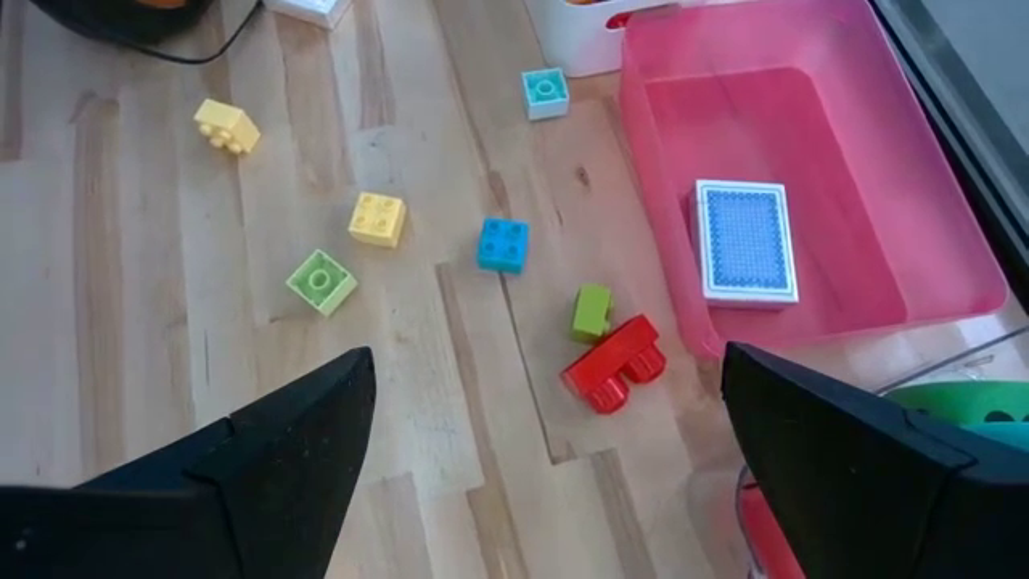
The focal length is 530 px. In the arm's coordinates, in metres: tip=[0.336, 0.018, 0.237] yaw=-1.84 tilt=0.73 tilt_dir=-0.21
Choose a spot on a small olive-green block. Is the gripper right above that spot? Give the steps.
Small olive-green block: pixel (595, 304)
Going straight down, the gripper lands at: (547, 449)
Error right in the image ≈ 0.033 m
Error up in the image ≈ 0.088 m
Image right, in the arm's axes = (cos(yaw), sin(yaw)) = (cos(-1.84), sin(-1.84)) = (-0.266, -0.964)
Image up, in the arm's axes = (-sin(yaw), cos(yaw)) = (0.964, -0.266)
Move = error right * image right + error up * image up = 0.033 * (-0.266, -0.964) + 0.088 * (0.964, -0.266) = (0.076, -0.055) m
Target = tip + move = (0.336, 0.018) + (0.076, -0.055) = (0.412, -0.037) m
Length of the move = sqrt(0.076^2 + (-0.055)^2) = 0.094 m
Lined up (within 0.02 m)? 0.094 >= 0.02, so no
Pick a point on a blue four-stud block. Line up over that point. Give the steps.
Blue four-stud block: pixel (505, 232)
Going straight down, the gripper lands at: (547, 449)
Error right in the image ≈ -0.027 m
Error up in the image ≈ 0.144 m
Image right, in the arm's axes = (cos(yaw), sin(yaw)) = (cos(-1.84), sin(-1.84)) = (-0.266, -0.964)
Image up, in the arm's axes = (-sin(yaw), cos(yaw)) = (0.964, -0.266)
Move = error right * image right + error up * image up = -0.027 * (-0.266, -0.964) + 0.144 * (0.964, -0.266) = (0.146, -0.012) m
Target = tip + move = (0.336, 0.018) + (0.146, -0.012) = (0.482, 0.006) m
Length of the move = sqrt(0.146^2 + (-0.012)^2) = 0.146 m
Lined up before the move (within 0.02 m)? 0.146 >= 0.02, so no
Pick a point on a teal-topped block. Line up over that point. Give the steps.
Teal-topped block: pixel (544, 87)
Going straight down, the gripper lands at: (547, 449)
Error right in the image ≈ 0.002 m
Error up in the image ≈ 0.269 m
Image right, in the arm's axes = (cos(yaw), sin(yaw)) = (cos(-1.84), sin(-1.84)) = (-0.266, -0.964)
Image up, in the arm's axes = (-sin(yaw), cos(yaw)) = (0.964, -0.266)
Move = error right * image right + error up * image up = 0.002 * (-0.266, -0.964) + 0.269 * (0.964, -0.266) = (0.259, -0.073) m
Target = tip + move = (0.336, 0.018) + (0.259, -0.073) = (0.595, -0.055) m
Length of the move = sqrt(0.259^2 + (-0.073)^2) = 0.269 m
Lined up before the move (within 0.02 m)? 0.269 >= 0.02, so no
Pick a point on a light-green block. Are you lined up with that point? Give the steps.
Light-green block: pixel (323, 282)
Going straight down, the gripper lands at: (547, 449)
Error right in the image ≈ -0.152 m
Error up in the image ≈ 0.107 m
Image right, in the arm's axes = (cos(yaw), sin(yaw)) = (cos(-1.84), sin(-1.84)) = (-0.266, -0.964)
Image up, in the arm's axes = (-sin(yaw), cos(yaw)) = (0.964, -0.266)
Move = error right * image right + error up * image up = -0.152 * (-0.266, -0.964) + 0.107 * (0.964, -0.266) = (0.144, 0.118) m
Target = tip + move = (0.336, 0.018) + (0.144, 0.118) = (0.480, 0.136) m
Length of the move = sqrt(0.144^2 + 0.118^2) = 0.186 m
Lined up (within 0.02 m)? 0.186 >= 0.02, so no
